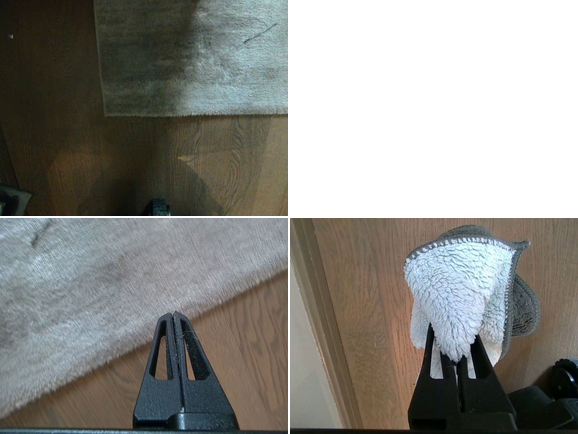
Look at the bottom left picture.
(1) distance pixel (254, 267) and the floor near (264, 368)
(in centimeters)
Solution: 20.8
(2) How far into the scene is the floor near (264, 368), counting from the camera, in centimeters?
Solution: 38.7
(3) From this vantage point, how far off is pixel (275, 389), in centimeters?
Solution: 39.1
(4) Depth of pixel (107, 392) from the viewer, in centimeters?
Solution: 37.3
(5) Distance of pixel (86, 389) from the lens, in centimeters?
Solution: 37.1
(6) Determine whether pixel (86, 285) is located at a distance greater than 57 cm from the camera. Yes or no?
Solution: No.
